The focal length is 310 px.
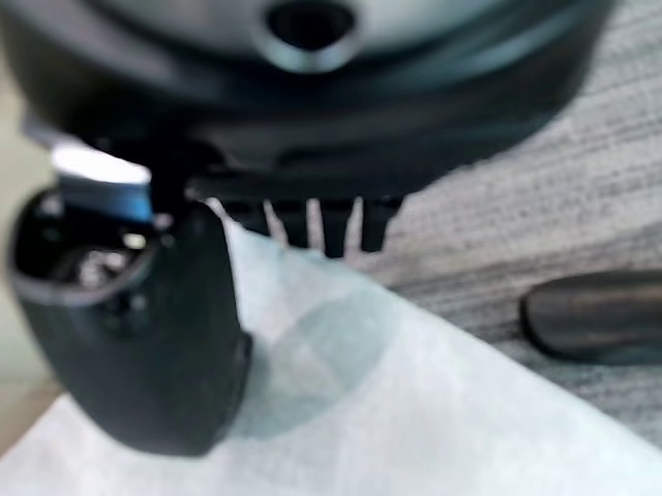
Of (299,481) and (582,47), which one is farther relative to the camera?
(299,481)

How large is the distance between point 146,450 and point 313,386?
0.065 meters

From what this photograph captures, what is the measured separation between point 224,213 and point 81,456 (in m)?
0.133

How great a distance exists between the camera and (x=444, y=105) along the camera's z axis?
47mm

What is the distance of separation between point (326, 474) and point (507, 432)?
0.071 meters

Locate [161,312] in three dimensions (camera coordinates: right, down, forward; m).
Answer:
(-0.038, 0.012, 0.071)

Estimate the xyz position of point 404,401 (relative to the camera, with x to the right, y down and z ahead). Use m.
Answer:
(0.030, 0.058, 0.127)

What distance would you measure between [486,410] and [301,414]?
7.5 centimetres

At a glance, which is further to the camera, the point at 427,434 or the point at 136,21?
the point at 427,434

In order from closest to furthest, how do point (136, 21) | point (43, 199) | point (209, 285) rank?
point (136, 21)
point (43, 199)
point (209, 285)

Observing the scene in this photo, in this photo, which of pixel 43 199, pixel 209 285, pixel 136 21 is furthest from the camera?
pixel 209 285

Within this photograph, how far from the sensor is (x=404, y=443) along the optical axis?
0.402 ft

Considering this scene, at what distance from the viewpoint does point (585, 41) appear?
1.82 inches

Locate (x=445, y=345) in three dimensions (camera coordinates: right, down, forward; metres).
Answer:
(0.048, 0.037, 0.131)

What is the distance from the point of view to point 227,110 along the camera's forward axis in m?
0.046

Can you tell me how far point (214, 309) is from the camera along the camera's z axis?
3.54 inches

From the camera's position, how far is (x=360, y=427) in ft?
0.420

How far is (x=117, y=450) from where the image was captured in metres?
0.142

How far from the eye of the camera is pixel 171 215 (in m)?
0.073

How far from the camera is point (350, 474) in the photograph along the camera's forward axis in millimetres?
123

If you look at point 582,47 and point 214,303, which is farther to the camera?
point 214,303

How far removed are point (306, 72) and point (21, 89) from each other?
0.045 meters
